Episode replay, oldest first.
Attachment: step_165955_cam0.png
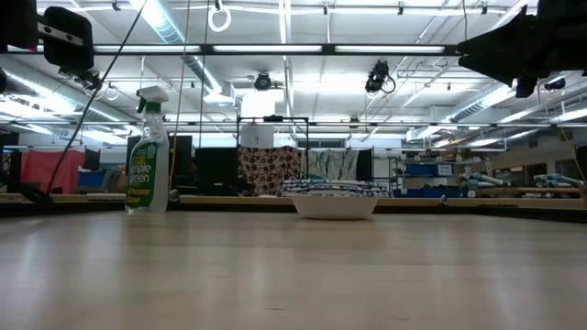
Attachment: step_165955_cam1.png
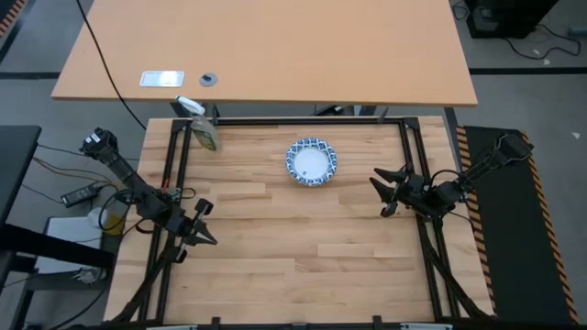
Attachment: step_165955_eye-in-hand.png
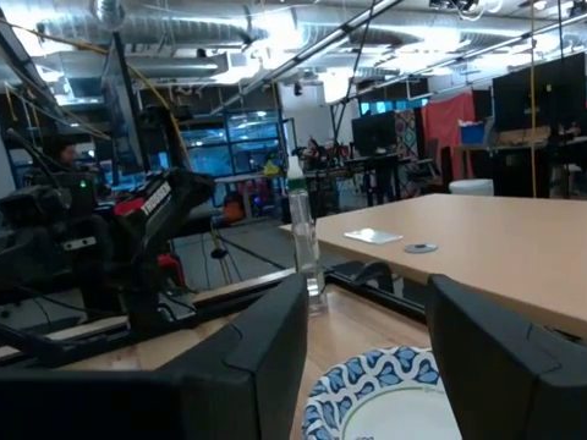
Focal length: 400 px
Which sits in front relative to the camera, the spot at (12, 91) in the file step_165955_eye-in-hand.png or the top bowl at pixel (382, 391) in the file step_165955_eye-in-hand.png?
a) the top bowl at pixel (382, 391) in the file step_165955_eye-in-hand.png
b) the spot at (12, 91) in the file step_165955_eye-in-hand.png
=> a
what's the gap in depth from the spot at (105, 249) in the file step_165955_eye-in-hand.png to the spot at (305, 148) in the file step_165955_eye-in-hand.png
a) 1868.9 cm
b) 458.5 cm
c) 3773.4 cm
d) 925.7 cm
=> b
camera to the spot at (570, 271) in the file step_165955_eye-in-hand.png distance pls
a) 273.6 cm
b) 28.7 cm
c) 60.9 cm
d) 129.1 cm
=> c
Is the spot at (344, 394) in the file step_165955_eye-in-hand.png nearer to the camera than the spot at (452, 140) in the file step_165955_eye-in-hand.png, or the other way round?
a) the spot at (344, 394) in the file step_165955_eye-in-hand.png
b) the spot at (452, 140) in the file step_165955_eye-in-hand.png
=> a
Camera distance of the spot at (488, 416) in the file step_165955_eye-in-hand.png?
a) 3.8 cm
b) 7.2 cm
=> b
